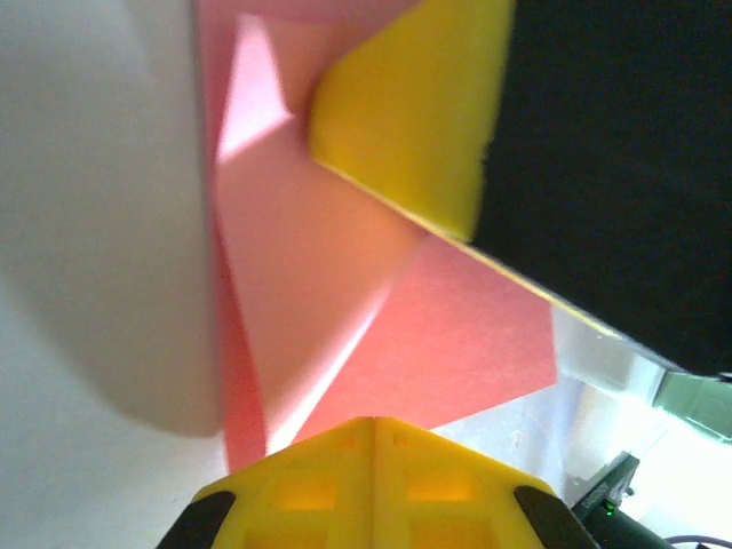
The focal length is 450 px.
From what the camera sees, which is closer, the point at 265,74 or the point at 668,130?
the point at 668,130

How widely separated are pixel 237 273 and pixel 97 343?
0.025 metres

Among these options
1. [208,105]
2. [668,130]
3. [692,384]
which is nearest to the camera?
[668,130]

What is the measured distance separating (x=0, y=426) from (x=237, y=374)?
0.125 ft

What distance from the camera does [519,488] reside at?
0.062 meters

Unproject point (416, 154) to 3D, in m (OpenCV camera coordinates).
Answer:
(0.007, -0.016, 0.061)

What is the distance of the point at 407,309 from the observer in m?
0.119

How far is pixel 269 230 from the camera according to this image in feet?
0.280

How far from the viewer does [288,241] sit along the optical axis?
89 millimetres

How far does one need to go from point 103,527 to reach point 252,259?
0.059 m

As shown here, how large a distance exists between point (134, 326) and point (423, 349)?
0.077 metres

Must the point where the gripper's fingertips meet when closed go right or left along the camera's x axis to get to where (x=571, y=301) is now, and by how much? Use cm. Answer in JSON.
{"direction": "right", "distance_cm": 2.3}

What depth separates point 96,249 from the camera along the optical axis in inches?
2.65

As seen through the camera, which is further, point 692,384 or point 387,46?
point 692,384

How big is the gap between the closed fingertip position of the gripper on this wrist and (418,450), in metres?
0.020

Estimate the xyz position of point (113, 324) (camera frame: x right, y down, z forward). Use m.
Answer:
(-0.041, 0.008, 0.073)

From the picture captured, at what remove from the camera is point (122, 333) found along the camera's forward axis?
0.074m

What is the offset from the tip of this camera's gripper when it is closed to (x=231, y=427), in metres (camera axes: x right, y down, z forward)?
(-0.030, -0.002, 0.002)

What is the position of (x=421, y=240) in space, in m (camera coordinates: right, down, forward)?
(0.014, -0.008, 0.114)

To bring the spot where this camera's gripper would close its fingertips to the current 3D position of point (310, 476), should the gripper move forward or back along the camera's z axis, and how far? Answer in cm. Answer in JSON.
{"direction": "back", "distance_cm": 2.3}

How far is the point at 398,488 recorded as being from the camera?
64mm

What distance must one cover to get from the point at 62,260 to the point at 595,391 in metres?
0.287

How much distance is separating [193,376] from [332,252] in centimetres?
3.7

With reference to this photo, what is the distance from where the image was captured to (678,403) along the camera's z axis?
0.391 m

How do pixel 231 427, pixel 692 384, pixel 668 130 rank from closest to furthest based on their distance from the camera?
pixel 668 130 < pixel 231 427 < pixel 692 384

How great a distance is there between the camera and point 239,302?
0.284 ft

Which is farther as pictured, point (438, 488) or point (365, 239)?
point (365, 239)
